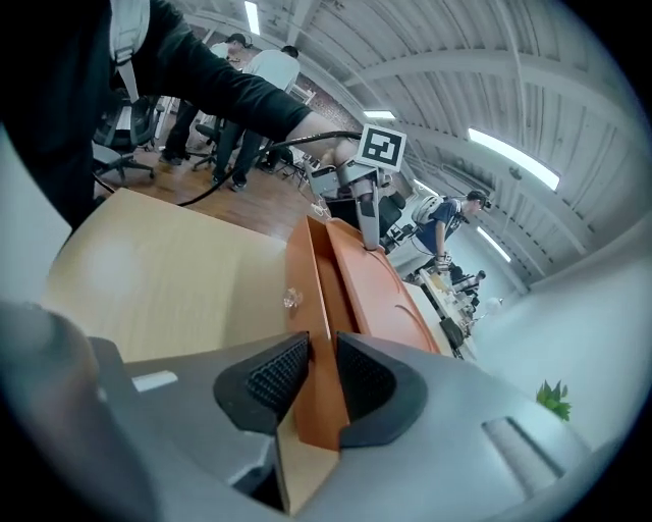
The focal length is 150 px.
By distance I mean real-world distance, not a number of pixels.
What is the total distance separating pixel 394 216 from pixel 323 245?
244.7cm

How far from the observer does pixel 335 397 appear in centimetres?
8.9

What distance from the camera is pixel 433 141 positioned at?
2.438 m

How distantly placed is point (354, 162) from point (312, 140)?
0.263ft

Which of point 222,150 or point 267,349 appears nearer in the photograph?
point 267,349

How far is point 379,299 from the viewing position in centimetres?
16.6

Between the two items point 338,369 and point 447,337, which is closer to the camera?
point 338,369

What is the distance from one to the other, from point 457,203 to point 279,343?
6.631 feet

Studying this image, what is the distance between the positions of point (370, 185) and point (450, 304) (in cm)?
144.3

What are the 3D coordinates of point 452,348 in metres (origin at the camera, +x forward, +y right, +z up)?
(0.451, 0.501, -0.355)

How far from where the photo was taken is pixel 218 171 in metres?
1.342

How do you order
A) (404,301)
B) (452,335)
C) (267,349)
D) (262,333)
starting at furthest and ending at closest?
(452,335) → (404,301) → (262,333) → (267,349)

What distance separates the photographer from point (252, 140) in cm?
124.0

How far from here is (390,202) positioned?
2261mm

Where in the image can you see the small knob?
(292, 299)

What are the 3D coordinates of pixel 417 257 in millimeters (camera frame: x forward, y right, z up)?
(1623, 1056, 11)

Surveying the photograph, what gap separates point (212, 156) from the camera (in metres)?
1.479

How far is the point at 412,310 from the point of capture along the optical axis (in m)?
0.200
